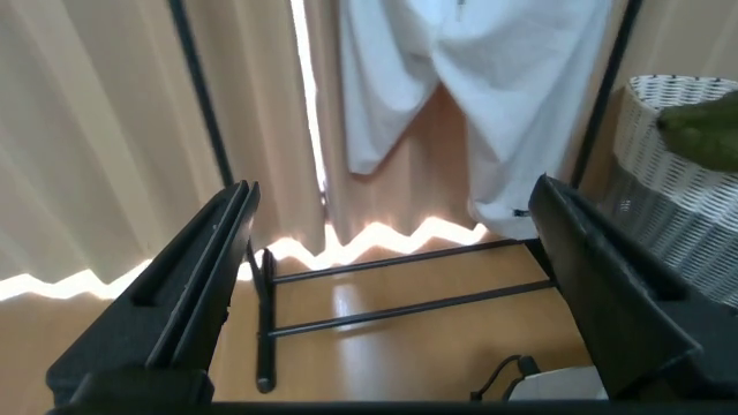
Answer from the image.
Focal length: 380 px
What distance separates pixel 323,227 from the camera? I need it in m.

1.014

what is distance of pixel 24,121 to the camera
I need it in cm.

74.5

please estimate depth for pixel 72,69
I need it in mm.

712

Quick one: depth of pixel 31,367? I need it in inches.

35.8

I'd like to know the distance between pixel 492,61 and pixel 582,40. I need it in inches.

4.6

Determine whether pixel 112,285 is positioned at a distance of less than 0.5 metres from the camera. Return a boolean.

False

